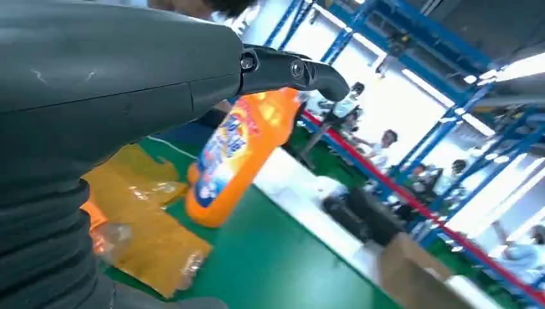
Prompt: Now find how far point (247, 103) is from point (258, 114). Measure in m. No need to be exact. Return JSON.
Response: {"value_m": 0.03}

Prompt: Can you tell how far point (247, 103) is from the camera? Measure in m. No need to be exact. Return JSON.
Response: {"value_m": 0.43}

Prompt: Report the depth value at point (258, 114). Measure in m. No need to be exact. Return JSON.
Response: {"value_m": 0.42}

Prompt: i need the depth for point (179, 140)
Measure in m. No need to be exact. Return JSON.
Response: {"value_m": 0.64}

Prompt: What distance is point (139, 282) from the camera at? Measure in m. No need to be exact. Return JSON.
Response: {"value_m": 0.31}

